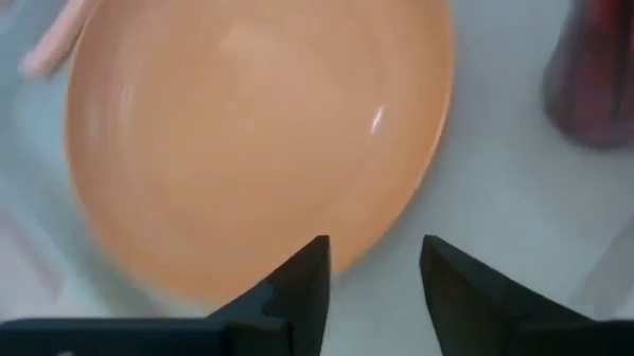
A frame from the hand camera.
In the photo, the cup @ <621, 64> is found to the right of the gripper.
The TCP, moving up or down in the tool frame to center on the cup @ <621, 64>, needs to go 5.6 cm up.
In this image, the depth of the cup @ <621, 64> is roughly 12.1 cm.
